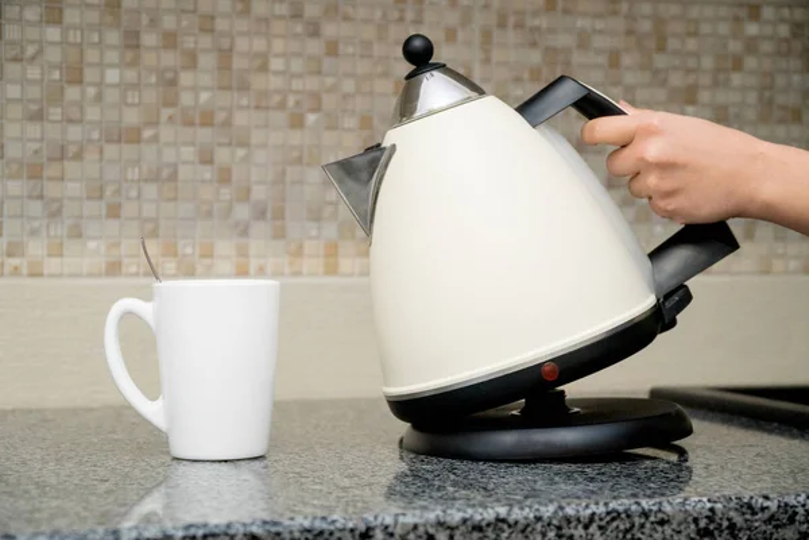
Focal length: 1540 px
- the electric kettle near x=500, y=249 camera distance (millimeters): 871
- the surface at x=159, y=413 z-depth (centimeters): 92
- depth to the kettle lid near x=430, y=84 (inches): 36
